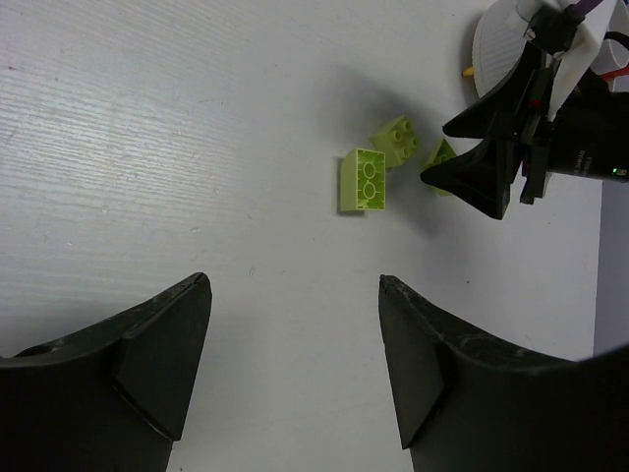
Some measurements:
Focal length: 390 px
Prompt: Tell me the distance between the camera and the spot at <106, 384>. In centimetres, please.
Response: That's 7.4 centimetres.

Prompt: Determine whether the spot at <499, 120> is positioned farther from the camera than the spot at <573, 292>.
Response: Nope

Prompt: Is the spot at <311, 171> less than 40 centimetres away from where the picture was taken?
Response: Yep

